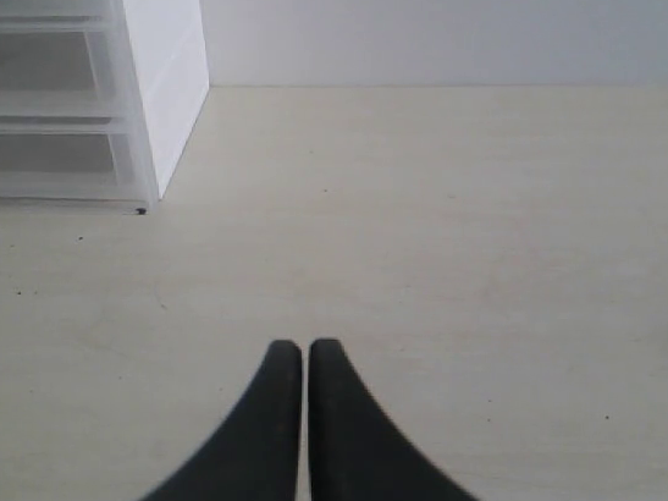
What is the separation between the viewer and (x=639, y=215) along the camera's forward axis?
46.9 cm

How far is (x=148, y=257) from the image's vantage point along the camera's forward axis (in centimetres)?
42.8

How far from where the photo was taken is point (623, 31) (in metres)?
0.62

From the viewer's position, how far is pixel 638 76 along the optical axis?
65.0 cm

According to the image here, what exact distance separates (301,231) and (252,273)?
0.06 meters

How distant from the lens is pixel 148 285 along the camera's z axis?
405 mm

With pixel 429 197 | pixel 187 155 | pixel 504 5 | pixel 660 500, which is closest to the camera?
pixel 660 500

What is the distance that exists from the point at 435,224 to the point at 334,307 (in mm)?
120

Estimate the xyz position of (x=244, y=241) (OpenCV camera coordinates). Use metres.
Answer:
(-0.066, -0.007, 0.444)

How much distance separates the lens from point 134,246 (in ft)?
1.44

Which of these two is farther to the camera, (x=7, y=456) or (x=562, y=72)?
(x=562, y=72)

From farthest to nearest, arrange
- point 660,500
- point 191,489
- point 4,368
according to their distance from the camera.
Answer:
point 4,368
point 660,500
point 191,489

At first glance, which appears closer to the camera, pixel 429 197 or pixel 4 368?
pixel 4 368

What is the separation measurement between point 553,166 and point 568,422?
0.27 metres

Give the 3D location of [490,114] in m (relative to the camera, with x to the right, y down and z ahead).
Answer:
(0.158, -0.138, 0.610)

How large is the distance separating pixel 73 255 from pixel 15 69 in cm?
13.8

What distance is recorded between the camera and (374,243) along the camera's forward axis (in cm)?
44.1

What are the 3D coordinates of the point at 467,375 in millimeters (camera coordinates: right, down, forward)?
(74, 70, 345)

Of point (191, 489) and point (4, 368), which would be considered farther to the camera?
point (4, 368)

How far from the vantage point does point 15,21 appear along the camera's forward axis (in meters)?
0.39

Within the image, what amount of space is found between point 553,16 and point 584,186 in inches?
8.50

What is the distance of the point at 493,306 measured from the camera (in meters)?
0.39

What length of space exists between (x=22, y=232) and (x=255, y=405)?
426 mm
